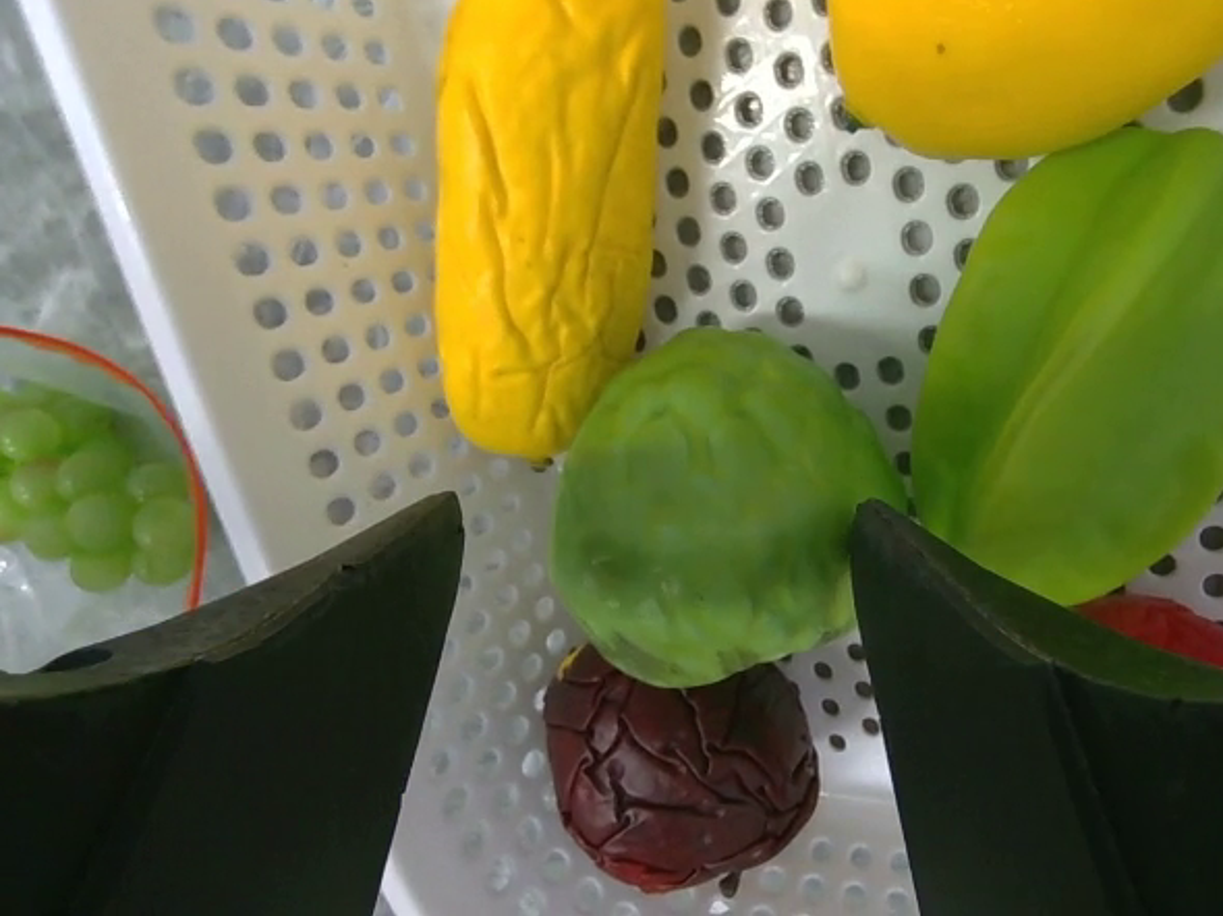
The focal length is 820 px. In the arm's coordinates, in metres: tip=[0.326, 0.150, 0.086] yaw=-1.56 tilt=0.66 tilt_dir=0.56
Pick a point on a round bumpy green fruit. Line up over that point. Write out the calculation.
Round bumpy green fruit: at (720, 467)
Spot straight below the gripper: (650, 517)
Error right in the image ≈ 0.012 m
Error up in the image ≈ 0.009 m
Image right, in the arm's axes = (cos(yaw), sin(yaw)) = (cos(-1.56), sin(-1.56)) = (0.011, -1.000)
Image up, in the arm's axes = (-sin(yaw), cos(yaw)) = (1.000, 0.011)
Move = error right × image right + error up × image up = 0.012 × (0.011, -1.000) + 0.009 × (1.000, 0.011) = (0.009, -0.012) m
Goal = tip + move = (0.326, 0.150) + (0.009, -0.012) = (0.335, 0.138) m
Length of the move = √(0.009² + (-0.012)²) = 0.015 m
Lined up already (within 0.02 m)? 0.015 < 0.02, so yes
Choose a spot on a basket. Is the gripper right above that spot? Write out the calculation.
Basket: at (241, 67)
Spot straight below the gripper: (650, 517)
Error right in the image ≈ -0.098 m
Error up in the image ≈ 0.081 m
Image right, in the arm's axes = (cos(yaw), sin(yaw)) = (cos(-1.56), sin(-1.56)) = (0.011, -1.000)
Image up, in the arm's axes = (-sin(yaw), cos(yaw)) = (1.000, 0.011)
Move = error right × image right + error up × image up = -0.098 × (0.011, -1.000) + 0.081 × (1.000, 0.011) = (0.080, 0.099) m
Goal = tip + move = (0.326, 0.150) + (0.080, 0.099) = (0.406, 0.249) m
Length of the move = √(0.080² + 0.099²) = 0.127 m
Lined up (within 0.02 m)? 0.127 ≥ 0.02, so no
